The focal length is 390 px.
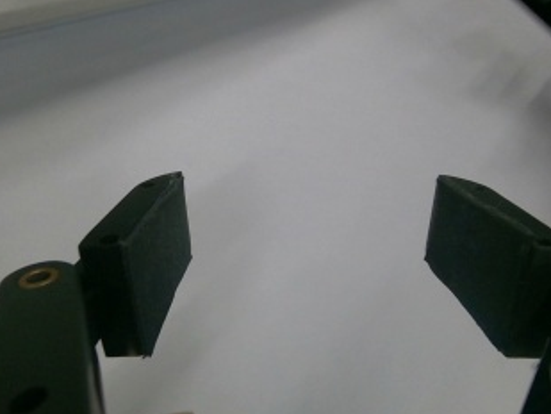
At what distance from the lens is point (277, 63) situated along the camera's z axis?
0.827 feet

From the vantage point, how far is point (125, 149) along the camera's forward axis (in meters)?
0.184

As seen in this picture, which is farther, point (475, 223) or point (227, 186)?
point (227, 186)

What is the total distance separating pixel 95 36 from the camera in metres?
0.207

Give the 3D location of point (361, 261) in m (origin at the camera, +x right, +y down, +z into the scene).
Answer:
(0.045, 0.029, 0.203)

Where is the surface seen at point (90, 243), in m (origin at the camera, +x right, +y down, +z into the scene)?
(-0.035, 0.007, 0.073)

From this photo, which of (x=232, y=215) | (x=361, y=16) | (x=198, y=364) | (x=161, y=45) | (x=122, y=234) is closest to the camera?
(x=122, y=234)

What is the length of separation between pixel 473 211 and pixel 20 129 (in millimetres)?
179

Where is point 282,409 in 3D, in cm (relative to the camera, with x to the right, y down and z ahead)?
(0.3, 8.2, 15.4)

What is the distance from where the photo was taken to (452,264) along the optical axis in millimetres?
97

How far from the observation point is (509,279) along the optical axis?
0.078 m

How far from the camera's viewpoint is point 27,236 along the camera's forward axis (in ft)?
0.493

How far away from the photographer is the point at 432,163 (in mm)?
264

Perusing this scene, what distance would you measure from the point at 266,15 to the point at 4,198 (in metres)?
0.202

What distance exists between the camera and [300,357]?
6.58 inches

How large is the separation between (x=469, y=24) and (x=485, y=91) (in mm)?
101

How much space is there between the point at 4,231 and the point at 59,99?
0.227 ft

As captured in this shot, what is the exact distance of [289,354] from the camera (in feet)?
0.545

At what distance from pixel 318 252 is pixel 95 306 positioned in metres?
0.134

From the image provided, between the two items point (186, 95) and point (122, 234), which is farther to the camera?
point (186, 95)

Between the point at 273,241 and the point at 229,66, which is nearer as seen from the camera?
the point at 273,241

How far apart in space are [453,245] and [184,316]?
0.354 ft

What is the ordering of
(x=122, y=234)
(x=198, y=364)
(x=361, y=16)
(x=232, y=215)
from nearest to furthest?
1. (x=122, y=234)
2. (x=198, y=364)
3. (x=232, y=215)
4. (x=361, y=16)
